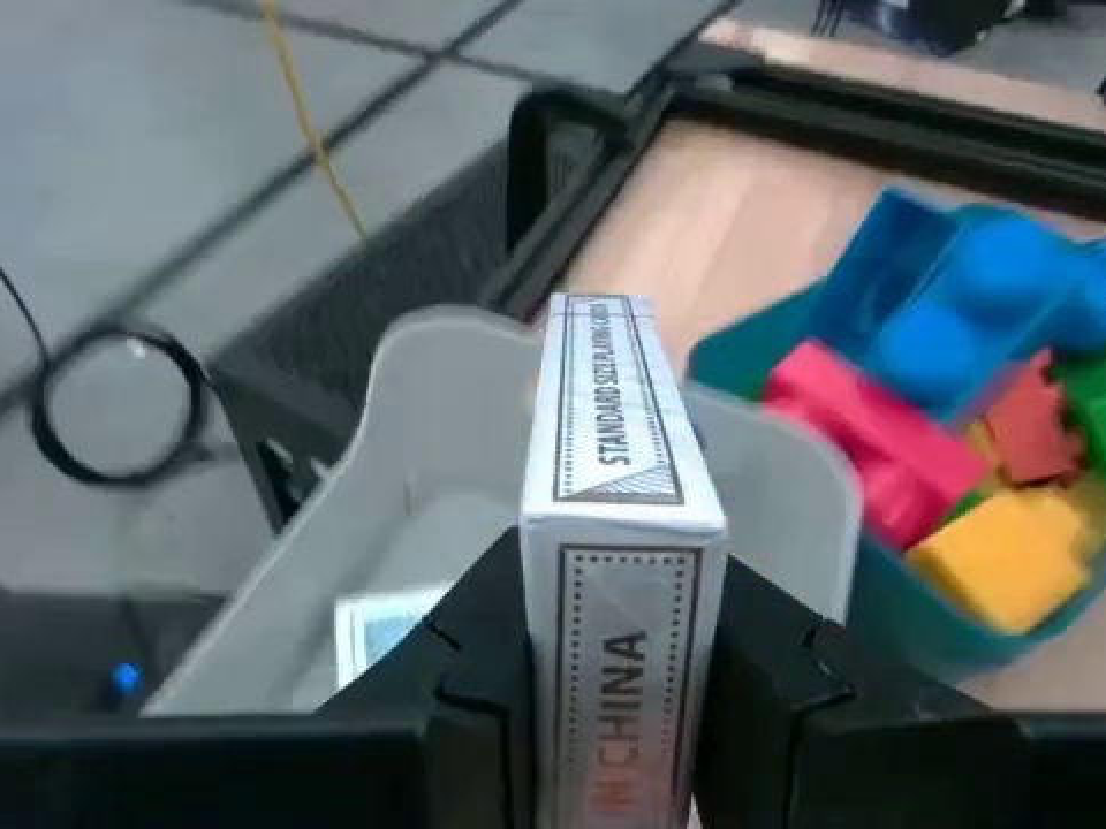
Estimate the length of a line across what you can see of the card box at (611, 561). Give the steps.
True size ~ 1.9 cm
Edge pixels: (521, 561), (724, 561)
Size in pixels = 724 - 521 = 203 px
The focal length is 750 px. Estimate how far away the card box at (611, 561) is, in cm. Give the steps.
Distance = focal length * true size / size in pixels = 750 * 1.9 / 203 = 7.0 cm
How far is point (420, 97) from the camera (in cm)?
228.5
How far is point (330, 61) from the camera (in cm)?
244.7
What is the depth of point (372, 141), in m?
2.113
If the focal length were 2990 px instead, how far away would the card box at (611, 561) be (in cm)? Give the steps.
Distance = focal length * true size / size in pixels = 2990 * 1.9 / 203 = 28.0 cm
